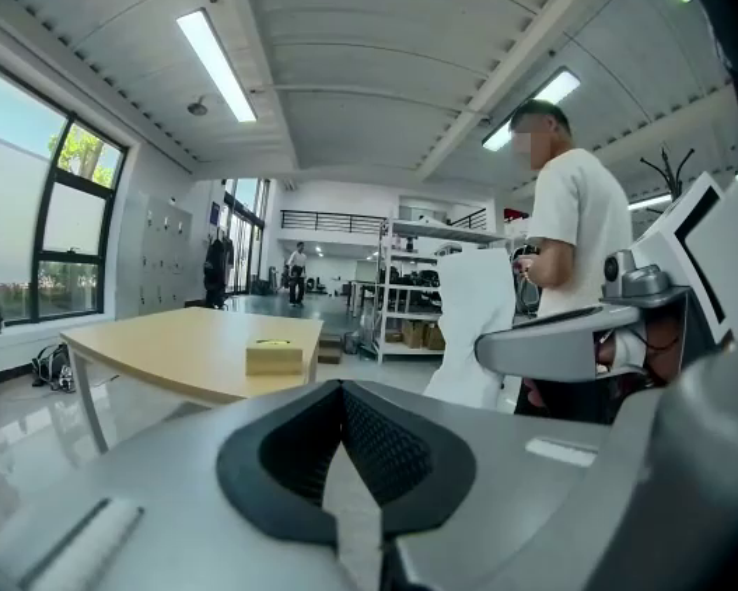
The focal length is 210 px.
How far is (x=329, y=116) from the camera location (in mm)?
1740

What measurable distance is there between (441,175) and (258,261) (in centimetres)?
424.8

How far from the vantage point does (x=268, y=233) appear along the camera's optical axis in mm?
4541

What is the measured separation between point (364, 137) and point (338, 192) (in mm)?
2727

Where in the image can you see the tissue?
(472, 332)

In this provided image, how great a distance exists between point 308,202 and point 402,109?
11.650 feet

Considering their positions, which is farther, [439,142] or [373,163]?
[373,163]

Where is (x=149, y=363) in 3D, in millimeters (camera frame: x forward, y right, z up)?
(399, -606, -208)

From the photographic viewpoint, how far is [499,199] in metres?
3.03

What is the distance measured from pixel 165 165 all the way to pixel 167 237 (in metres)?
1.06

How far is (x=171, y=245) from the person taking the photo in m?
1.82

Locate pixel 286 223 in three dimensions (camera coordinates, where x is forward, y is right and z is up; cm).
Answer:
(465.5, -197.0, 174.2)

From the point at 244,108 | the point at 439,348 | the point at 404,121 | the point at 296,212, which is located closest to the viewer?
the point at 244,108

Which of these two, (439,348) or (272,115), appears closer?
(272,115)

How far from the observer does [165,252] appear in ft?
5.74

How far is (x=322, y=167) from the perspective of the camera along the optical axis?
8.555 ft

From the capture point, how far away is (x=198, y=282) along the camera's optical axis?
2900 millimetres

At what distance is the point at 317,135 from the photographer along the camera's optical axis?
203.3 centimetres
